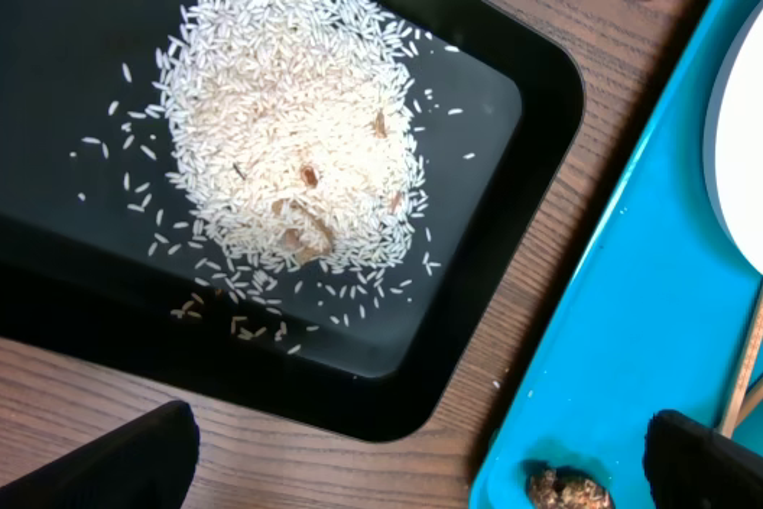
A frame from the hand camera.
Pick the rice @ (298, 175) as your reference: is the black tray @ (70, 291) to the left or to the right in the frame? Answer: left
with the rice @ (298, 175) as reference, is the black tray @ (70, 291) up or down in the image Answer: down
